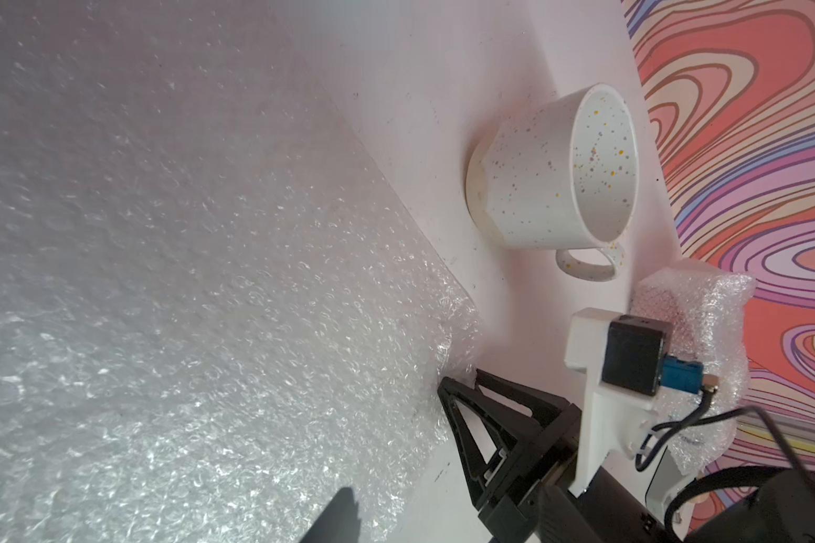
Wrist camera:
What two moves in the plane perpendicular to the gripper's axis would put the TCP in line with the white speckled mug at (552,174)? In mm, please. Right: 60 millimetres / up: 62 millimetres
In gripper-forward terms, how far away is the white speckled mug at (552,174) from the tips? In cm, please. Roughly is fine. 14 centimetres
